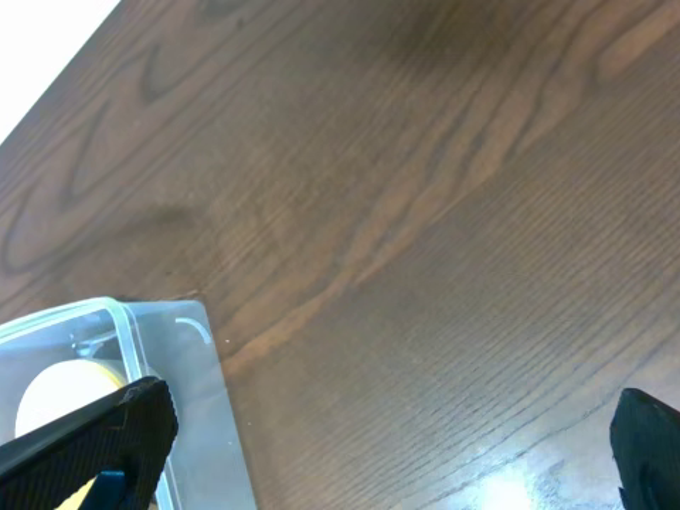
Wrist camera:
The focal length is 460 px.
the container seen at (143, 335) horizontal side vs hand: Left.
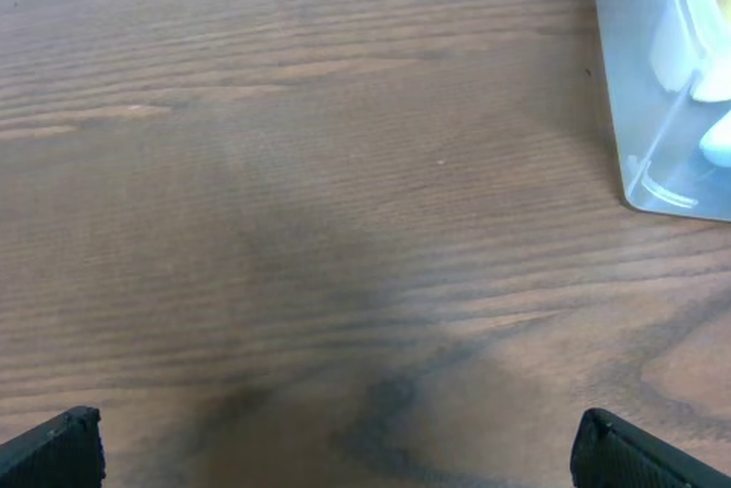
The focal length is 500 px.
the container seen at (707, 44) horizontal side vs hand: Right.
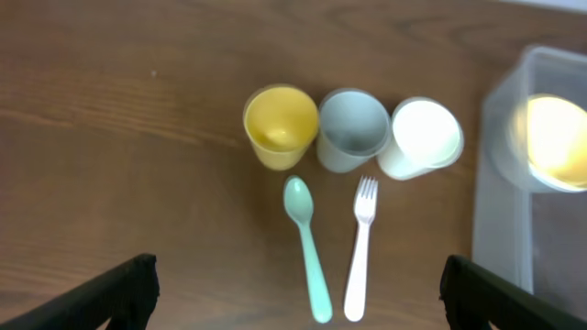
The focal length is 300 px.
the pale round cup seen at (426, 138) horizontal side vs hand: Right.
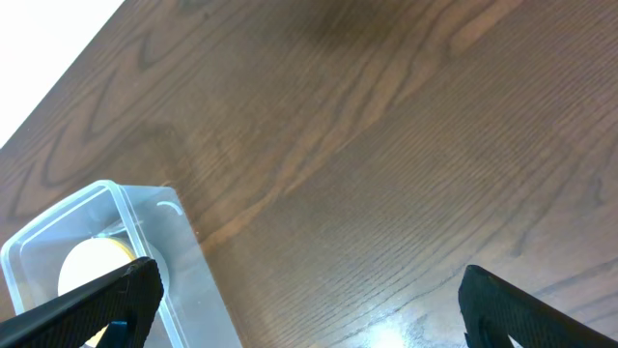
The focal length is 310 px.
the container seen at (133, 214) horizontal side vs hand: Left.
